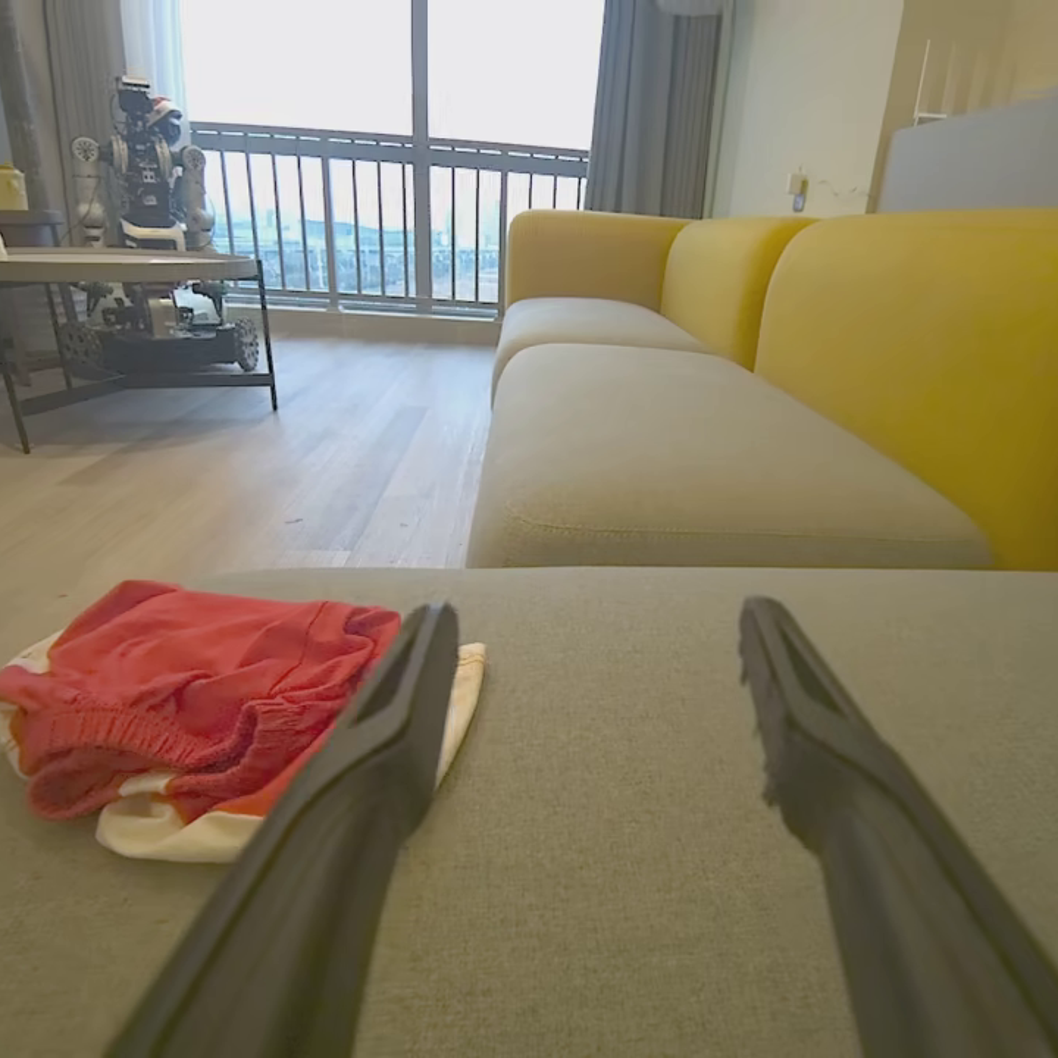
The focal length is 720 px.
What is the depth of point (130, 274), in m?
1.82
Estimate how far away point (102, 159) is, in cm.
236.9
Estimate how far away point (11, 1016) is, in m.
0.22
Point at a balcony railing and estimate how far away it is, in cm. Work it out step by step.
Position in the image: (315, 200)
Edge pixels: (377, 306), (390, 135)
Span in the image = sqrt((390 - 377)^2 + (306 - 135)^2) = 171 px
Actual span: about 85.3 cm
Depth = focal length * actual span / span in the image = 720 * 85.3 / 171 = 359.2 cm
